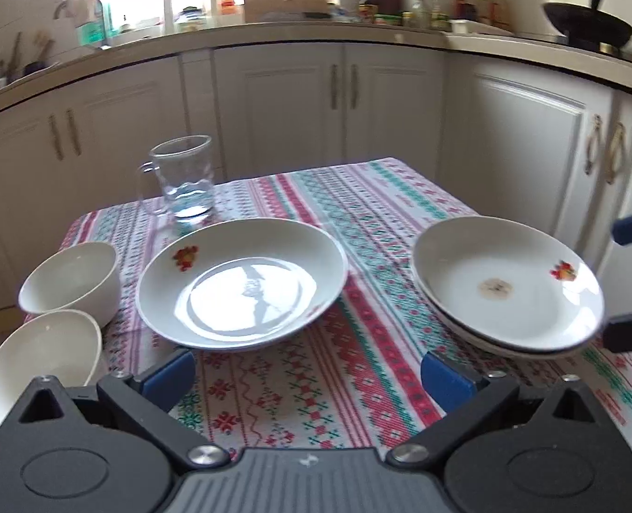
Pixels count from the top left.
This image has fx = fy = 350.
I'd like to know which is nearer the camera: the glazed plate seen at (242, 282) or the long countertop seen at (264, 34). The glazed plate
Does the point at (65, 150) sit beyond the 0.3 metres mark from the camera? Yes
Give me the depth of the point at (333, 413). 0.208 metres
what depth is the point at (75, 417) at 0.063 metres
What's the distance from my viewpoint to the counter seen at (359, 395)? 0.219 metres
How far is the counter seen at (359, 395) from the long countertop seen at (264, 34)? 0.906 metres
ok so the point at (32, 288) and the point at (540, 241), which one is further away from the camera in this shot The point at (540, 241)
